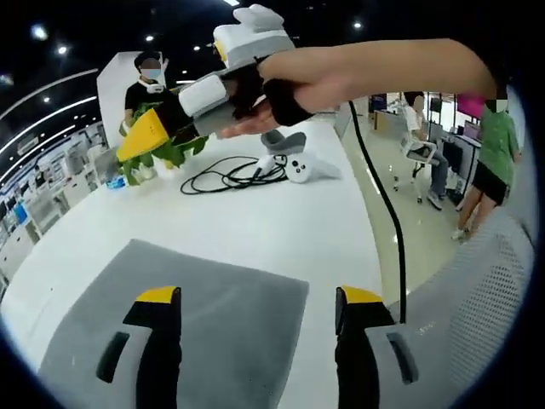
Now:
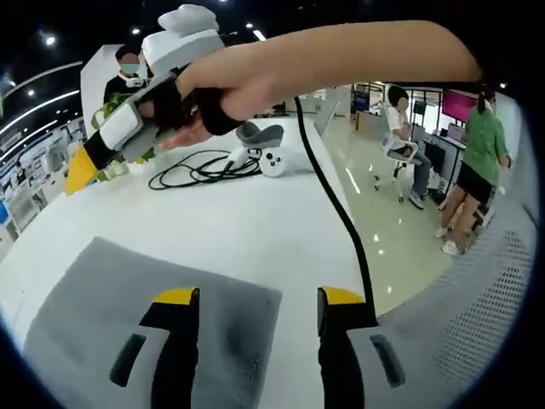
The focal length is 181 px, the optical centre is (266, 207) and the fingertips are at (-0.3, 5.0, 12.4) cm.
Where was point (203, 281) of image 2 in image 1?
[238, 275]
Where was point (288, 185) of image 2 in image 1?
[313, 190]
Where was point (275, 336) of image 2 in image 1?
[302, 324]
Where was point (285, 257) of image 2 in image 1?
[312, 255]
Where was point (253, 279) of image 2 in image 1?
[283, 272]
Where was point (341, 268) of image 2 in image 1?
[365, 268]
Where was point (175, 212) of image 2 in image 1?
[211, 216]
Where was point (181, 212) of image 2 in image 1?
[216, 216]
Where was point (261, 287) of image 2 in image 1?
[290, 279]
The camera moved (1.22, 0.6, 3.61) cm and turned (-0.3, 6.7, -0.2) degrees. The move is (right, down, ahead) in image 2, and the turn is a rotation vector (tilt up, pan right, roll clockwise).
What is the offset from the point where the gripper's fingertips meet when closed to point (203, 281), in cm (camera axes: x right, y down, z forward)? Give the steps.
Same point in image 1: (238, 275)
Lens distortion: too large to triangulate
Depth by eye ≈ 17.9 cm
Right of the camera ≈ -6.9 cm
Down from the camera ≈ 8.2 cm
From the fingertips = (right, down, depth) - fingertips = (-6.9, 8.2, 17.9) - (-0.3, 5.0, 12.4) = (-6.6, 3.2, 5.5) cm
Between the fingers? no
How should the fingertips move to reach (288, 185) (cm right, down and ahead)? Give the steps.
Same point in image 1: (313, 190)
Lens distortion: small
With the camera's turn undone = (313, 190) rotated by (0.3, -6.7, 0.2) degrees = (291, 190)
Disparity in y = 190 - 185 = 5 px, too small to triangulate
Depth by eye ≈ 36.2 cm
Right of the camera = (x - centre x) · depth / focal length = (288 - 266) · 36.2 / 181 = 4.4 cm
Down from the camera = (y - centre y) · depth / focal length = (185 - 207) · 36.2 / 181 = -4.4 cm
From the fingertips = (right, down, depth) - fingertips = (4.4, -4.4, 36.2) - (-0.3, 5.0, 12.4) = (4.7, -9.4, 23.8) cm
Between the fingers? no
